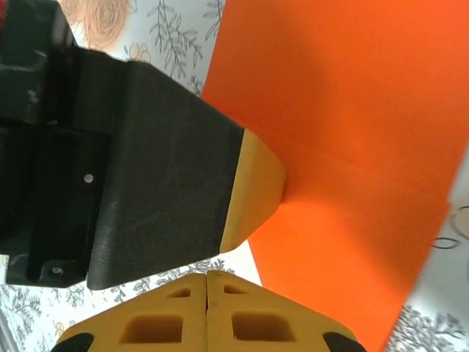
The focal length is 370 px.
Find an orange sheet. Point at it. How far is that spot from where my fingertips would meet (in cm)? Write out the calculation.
Where the fingertips would meet: pixel (207, 291), depth: about 9.4 cm
Orange sheet: pixel (359, 50), depth: about 11.7 cm
Forward = object depth - fingertip depth = 11.7 - 9.4 = 2.3 cm
Right of the fingertips: about 4.9 cm
Down from the fingertips: about -6.8 cm
Straight-line distance = sqrt(forward^2 + right^2 + down^2) = sqrt(2.3^2 + 4.9^2 + (-6.8)^2) = 8.7 cm
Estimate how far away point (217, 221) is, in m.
0.102
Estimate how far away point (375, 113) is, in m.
0.114
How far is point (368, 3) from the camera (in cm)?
11.6
